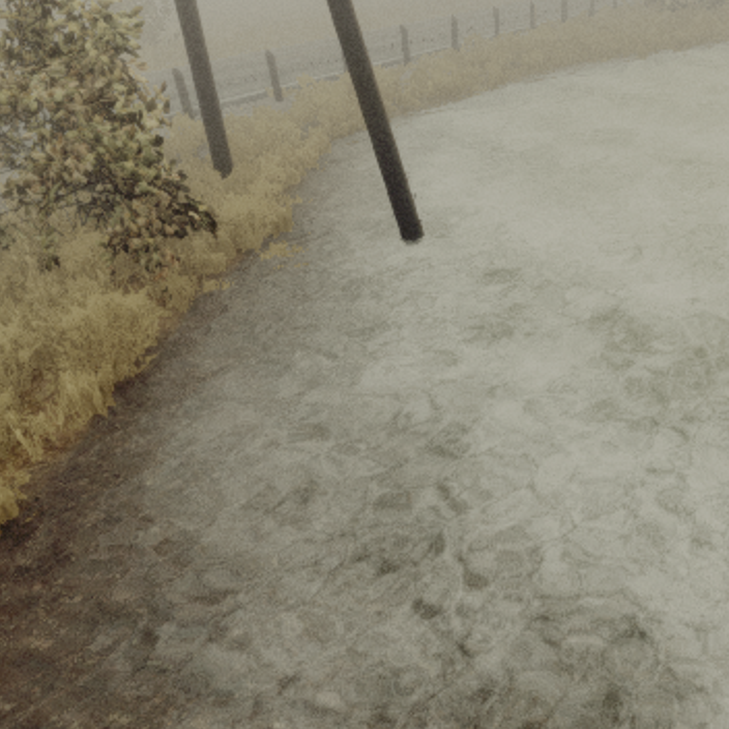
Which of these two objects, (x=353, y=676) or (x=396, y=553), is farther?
(x=396, y=553)

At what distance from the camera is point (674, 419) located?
475 cm

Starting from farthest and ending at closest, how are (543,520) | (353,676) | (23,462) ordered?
(23,462) → (543,520) → (353,676)

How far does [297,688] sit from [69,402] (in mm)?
3455

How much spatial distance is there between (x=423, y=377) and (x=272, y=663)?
113 inches

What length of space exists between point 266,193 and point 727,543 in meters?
8.07

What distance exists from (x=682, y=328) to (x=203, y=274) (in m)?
5.29

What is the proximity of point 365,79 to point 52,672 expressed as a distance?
664cm

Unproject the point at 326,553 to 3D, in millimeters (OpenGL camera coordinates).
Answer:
(-214, -1172, -4050)

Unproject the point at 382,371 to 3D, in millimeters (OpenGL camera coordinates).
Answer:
(189, -84, -5861)

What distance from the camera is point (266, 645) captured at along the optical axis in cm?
353

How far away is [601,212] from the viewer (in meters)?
8.83

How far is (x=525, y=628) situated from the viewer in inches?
132

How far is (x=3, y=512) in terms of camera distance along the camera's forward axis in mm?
4684

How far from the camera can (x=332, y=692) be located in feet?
10.6

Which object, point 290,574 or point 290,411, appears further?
point 290,411

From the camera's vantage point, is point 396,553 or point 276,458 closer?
point 396,553

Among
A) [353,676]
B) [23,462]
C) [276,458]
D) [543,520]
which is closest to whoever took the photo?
[353,676]

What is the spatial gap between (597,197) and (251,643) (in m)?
8.04

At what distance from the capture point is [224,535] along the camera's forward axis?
432 centimetres

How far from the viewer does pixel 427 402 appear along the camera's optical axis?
5.36 m

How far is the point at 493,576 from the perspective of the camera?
146 inches

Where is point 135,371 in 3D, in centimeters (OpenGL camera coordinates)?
(-192, -10, -612)
